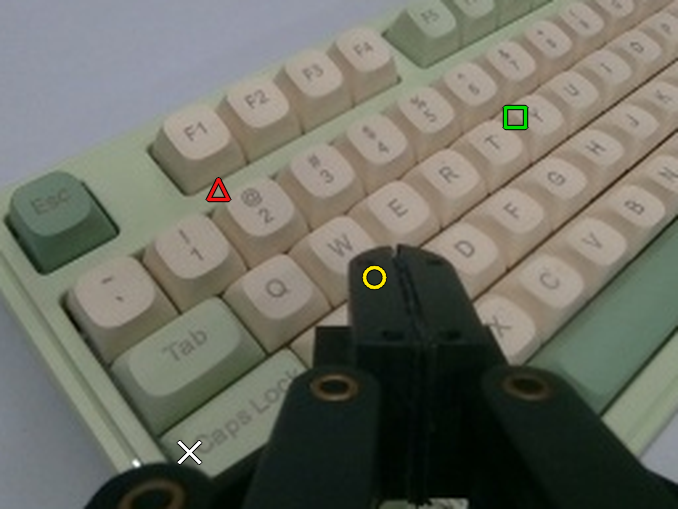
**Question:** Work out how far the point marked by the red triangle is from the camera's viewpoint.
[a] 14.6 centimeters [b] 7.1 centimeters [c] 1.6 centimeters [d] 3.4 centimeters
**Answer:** a

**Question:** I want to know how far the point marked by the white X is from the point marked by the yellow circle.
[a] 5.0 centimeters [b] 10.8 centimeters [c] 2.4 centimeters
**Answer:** a

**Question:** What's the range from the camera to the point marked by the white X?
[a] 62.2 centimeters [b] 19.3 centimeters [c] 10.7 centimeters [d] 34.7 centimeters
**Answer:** c

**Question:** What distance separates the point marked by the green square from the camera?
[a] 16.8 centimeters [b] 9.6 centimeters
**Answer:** a

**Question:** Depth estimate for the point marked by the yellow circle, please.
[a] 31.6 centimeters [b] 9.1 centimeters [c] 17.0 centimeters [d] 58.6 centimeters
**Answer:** b

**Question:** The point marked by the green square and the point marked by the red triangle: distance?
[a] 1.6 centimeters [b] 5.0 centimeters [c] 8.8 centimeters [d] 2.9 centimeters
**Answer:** c

